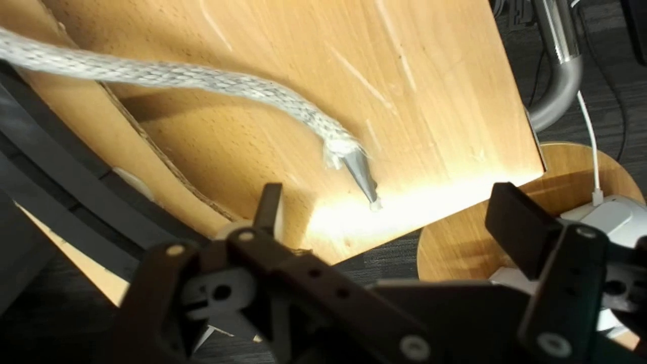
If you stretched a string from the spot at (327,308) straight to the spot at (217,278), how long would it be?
1.7 inches.
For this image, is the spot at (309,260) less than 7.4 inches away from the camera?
Yep.
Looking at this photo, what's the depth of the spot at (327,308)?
3.1 inches.
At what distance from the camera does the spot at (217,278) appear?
4.3 inches.
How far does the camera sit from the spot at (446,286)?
3.8 inches.
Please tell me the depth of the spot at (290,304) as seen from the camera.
3.7 inches.
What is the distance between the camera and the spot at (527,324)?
2.9 inches.
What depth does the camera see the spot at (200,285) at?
4.2 inches.
